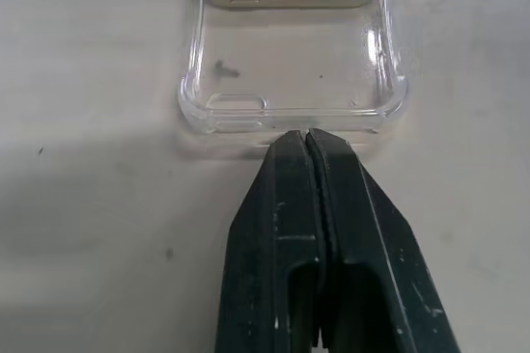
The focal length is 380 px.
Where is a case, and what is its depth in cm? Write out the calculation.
Position in the image: (271, 70)
Opposite edges: (191, 41), (390, 11)
Apparent size = sqrt((390 - 191)^2 + (41 - 11)^2) = 201 px
Actual size ≈ 6.2 cm
Depth = focal length * actual size / apparent size = 380 * 6.2 / 201 = 11.7 cm
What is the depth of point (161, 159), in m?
0.108
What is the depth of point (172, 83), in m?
0.115
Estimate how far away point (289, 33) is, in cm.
11.8
